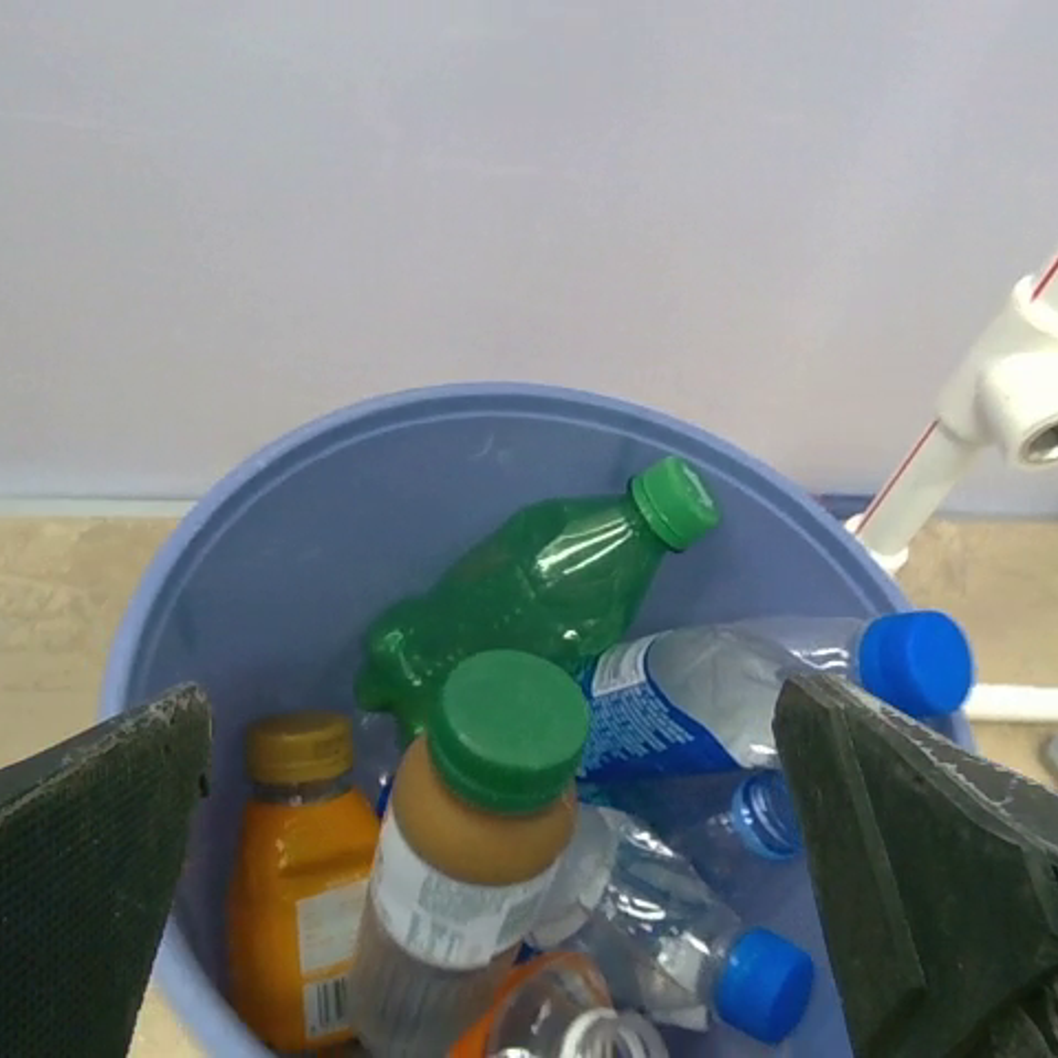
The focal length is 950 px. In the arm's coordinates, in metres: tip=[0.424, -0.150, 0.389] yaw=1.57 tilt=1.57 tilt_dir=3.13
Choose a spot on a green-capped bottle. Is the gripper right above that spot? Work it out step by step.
Green-capped bottle: at (461, 871)
Spot straight below the gripper: below the image
Error right in the image ≈ 0.008 m
Error up in the image ≈ 0.017 m
Image right, in the arm's axes = (cos(yaw), sin(yaw)) = (cos(1.57), sin(1.57)) = (0.001, 1.000)
Image up, in the arm's axes = (-sin(yaw), cos(yaw)) = (-1.000, 0.001)
Move = error right × image right + error up × image up = 0.008 × (0.001, 1.000) + 0.017 × (-1.000, 0.001) = (-0.017, 0.008) m
Goal = tip + move = (0.424, -0.150) + (-0.017, 0.008) = (0.407, -0.142) m
Distance to move = √((-0.017)² + 0.008²) = 0.019 m
Lined up (within 0.02 m)? 0.019 < 0.02, so yes
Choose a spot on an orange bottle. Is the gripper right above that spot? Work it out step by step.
Orange bottle: at (296, 893)
Spot straight below the gripper: below the image
Error right in the image ≈ -0.038 m
Error up in the image ≈ 0.048 m
Image right, in the arm's axes = (cos(yaw), sin(yaw)) = (cos(1.57), sin(1.57)) = (0.001, 1.000)
Image up, in the arm's axes = (-sin(yaw), cos(yaw)) = (-1.000, 0.001)
Move = error right × image right + error up × image up = -0.038 × (0.001, 1.000) + 0.048 × (-1.000, 0.001) = (-0.048, -0.038) m
Goal = tip + move = (0.424, -0.150) + (-0.048, -0.038) = (0.376, -0.188) m
Distance to move = √((-0.048)² + (-0.038)²) = 0.061 m
Lined up (within 0.02 m)? 0.061 ≥ 0.02, so no
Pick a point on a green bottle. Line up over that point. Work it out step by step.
Green bottle: at (541, 585)
Spot straight below the gripper: below the image
Error right in the image ≈ 0.031 m
Error up in the image ≈ 0.127 m
Image right, in the arm's axes = (cos(yaw), sin(yaw)) = (cos(1.57), sin(1.57)) = (0.001, 1.000)
Image up, in the arm's axes = (-sin(yaw), cos(yaw)) = (-1.000, 0.001)
Move = error right × image right + error up × image up = 0.031 × (0.001, 1.000) + 0.127 × (-1.000, 0.001) = (-0.127, 0.031) m
Goal = tip + move = (0.424, -0.150) + (-0.127, 0.031) = (0.297, -0.119) m
Distance to move = √((-0.127)² + 0.031²) = 0.131 m
Lined up before moving (within 0.02 m)? 0.131 ≥ 0.02, so no
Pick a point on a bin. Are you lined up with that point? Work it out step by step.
Bin: at (338, 497)
Spot straight below the gripper: below the image
Error right in the image ≈ -0.042 m
Error up in the image ≈ 0.143 m
Image right, in the arm's axes = (cos(yaw), sin(yaw)) = (cos(1.57), sin(1.57)) = (0.001, 1.000)
Image up, in the arm's axes = (-sin(yaw), cos(yaw)) = (-1.000, 0.001)
Move = error right × image right + error up × image up = -0.042 × (0.001, 1.000) + 0.143 × (-1.000, 0.001) = (-0.143, -0.042) m
Goal = tip + move = (0.424, -0.150) + (-0.143, -0.042) = (0.281, -0.192) m
Distance to move = √((-0.143)² + (-0.042)²) = 0.149 m
Lined up (within 0.02 m)? 0.149 ≥ 0.02, so no
